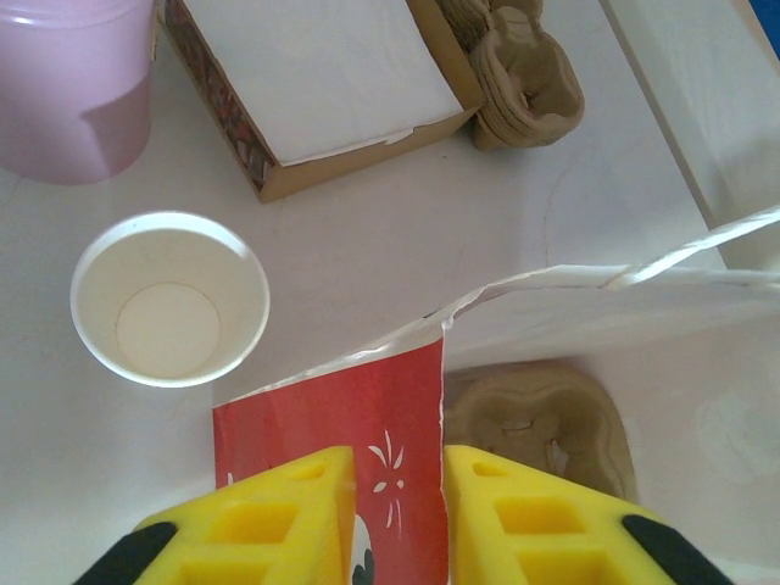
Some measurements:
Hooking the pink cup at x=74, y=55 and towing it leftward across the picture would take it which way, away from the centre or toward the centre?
away from the centre
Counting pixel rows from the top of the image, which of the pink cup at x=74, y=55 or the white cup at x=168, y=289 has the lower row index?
the pink cup
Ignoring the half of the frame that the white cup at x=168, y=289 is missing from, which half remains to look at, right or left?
left
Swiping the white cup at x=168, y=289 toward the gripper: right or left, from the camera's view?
right
